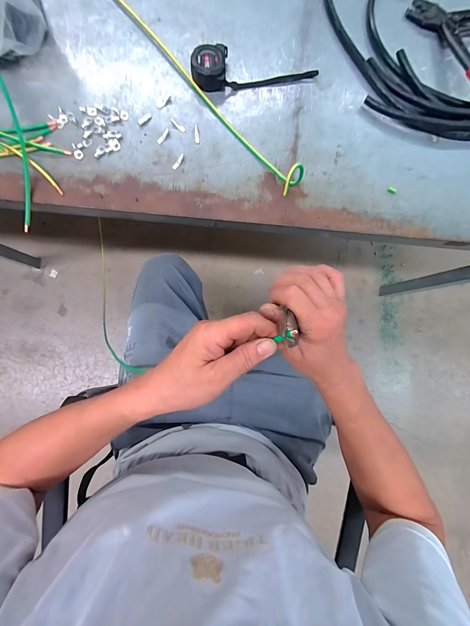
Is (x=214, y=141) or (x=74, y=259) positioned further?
(x=74, y=259)

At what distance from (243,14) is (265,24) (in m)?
0.043

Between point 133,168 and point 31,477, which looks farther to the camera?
point 133,168

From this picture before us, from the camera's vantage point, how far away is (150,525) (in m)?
0.248

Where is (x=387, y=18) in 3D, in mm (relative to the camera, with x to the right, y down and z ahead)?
(288, -555, 492)

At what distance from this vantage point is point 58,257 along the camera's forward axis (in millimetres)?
1060

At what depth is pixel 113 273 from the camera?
3.507ft

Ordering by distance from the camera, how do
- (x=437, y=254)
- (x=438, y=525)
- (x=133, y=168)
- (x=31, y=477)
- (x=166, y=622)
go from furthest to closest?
(x=437, y=254) → (x=133, y=168) → (x=438, y=525) → (x=31, y=477) → (x=166, y=622)

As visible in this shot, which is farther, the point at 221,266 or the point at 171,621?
the point at 221,266

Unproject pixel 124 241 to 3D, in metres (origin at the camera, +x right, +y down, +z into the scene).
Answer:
(-0.448, -0.290, 1.058)

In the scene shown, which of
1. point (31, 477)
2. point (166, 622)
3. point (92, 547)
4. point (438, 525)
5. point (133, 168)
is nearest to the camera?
point (166, 622)

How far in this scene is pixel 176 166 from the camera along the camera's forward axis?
17.72 inches

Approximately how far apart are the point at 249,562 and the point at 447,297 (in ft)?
4.037

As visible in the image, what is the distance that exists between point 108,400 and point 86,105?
501 mm

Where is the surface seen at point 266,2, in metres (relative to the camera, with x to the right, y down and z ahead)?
(0.058, -0.569, 0.480)

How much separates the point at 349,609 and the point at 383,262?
44.47 inches

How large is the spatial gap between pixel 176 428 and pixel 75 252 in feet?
3.021

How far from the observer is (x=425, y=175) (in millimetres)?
475

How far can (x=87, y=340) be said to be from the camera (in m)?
1.020

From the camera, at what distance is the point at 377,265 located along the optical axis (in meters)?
1.098

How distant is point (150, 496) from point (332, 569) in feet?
0.623

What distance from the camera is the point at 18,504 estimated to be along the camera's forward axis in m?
0.265

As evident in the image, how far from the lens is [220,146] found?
0.457m
